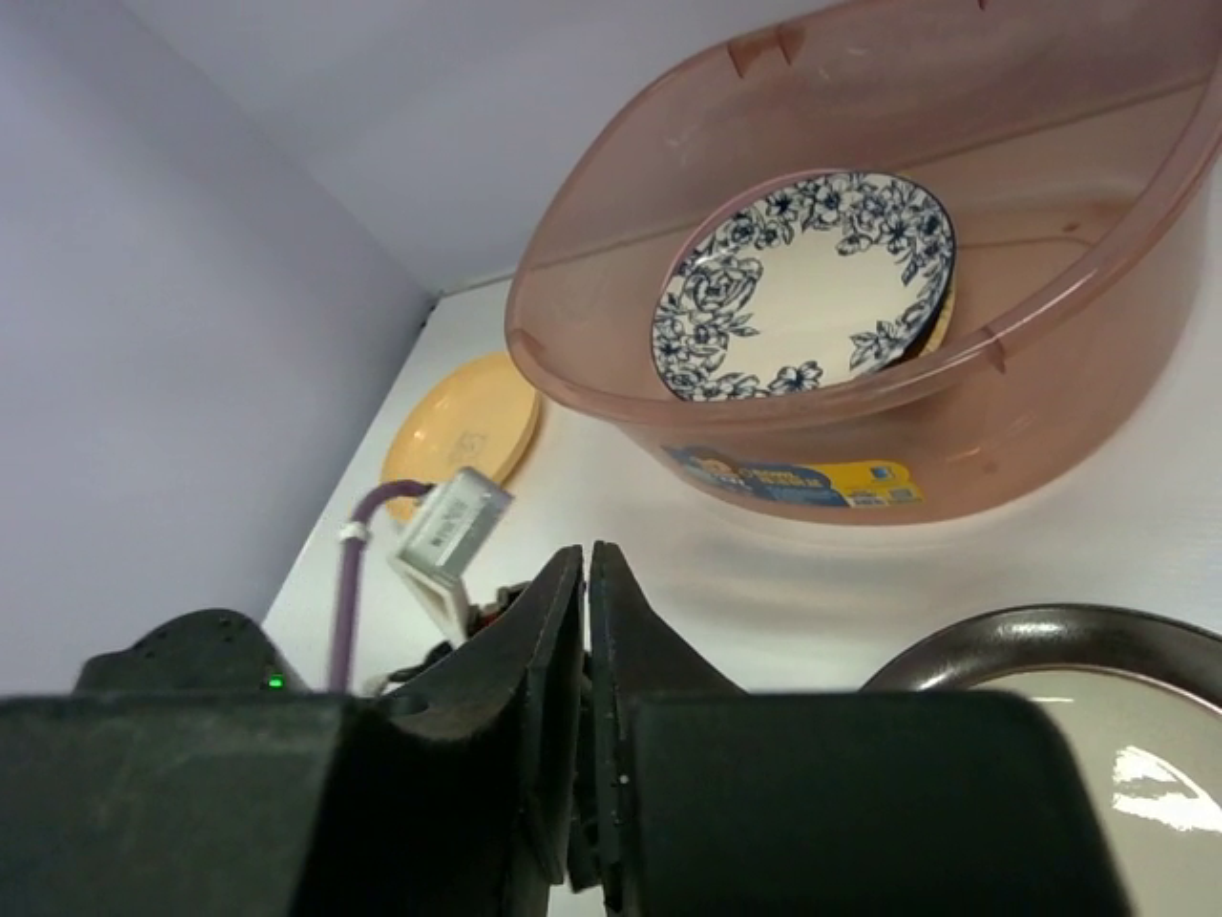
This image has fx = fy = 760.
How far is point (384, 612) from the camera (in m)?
0.668
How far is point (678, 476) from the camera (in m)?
0.510
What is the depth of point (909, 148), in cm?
55.7
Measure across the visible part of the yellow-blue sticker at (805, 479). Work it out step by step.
Real span ≈ 13.7 cm
Edge pixels: (684, 471), (919, 488)
Span in pixels = √((919 - 684)² + (488 - 471)²) = 236 px
